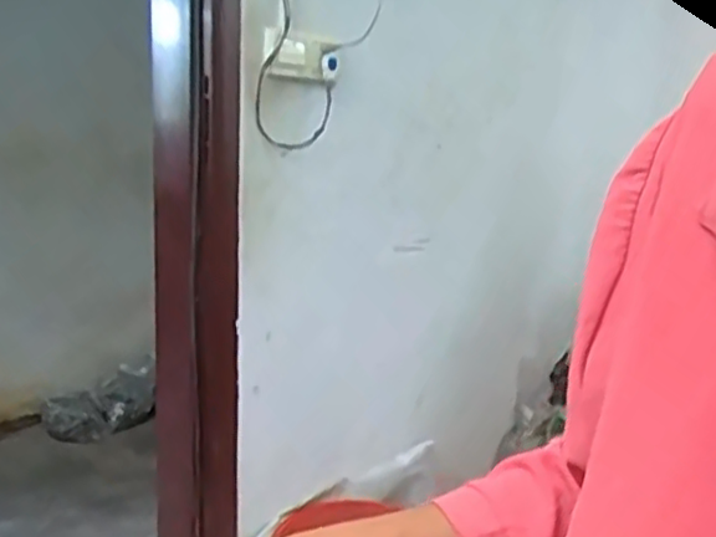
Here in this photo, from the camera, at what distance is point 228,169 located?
1.510m

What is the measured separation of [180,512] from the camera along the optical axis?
1.684 meters

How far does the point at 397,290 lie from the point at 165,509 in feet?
2.416

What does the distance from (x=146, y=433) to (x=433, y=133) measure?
1.486 m

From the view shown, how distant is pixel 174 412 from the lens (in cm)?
166.0

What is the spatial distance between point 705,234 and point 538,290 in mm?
2171

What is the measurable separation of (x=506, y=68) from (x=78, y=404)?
5.970 ft

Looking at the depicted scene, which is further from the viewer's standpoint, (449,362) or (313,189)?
(449,362)

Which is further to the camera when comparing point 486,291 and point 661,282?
point 486,291

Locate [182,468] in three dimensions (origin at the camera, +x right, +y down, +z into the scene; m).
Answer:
(-0.386, 0.438, 1.674)

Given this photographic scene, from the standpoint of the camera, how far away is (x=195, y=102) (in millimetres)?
1448

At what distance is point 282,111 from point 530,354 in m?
1.227

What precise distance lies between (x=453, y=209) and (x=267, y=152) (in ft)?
2.107

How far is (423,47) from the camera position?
72.92 inches

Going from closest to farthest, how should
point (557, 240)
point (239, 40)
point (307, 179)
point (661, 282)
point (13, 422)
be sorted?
point (661, 282) → point (239, 40) → point (307, 179) → point (557, 240) → point (13, 422)

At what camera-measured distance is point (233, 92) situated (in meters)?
1.464

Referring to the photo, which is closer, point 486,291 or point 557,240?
point 486,291

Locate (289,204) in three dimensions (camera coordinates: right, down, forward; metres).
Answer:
(-0.145, -0.134, 1.603)

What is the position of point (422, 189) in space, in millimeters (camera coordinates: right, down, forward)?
(160, -197, 1907)

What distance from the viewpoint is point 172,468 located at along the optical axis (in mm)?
1683

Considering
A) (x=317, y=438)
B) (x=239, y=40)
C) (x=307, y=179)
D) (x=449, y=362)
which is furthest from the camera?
(x=449, y=362)

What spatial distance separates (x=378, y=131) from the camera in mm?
1752

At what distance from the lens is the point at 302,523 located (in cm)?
180.1
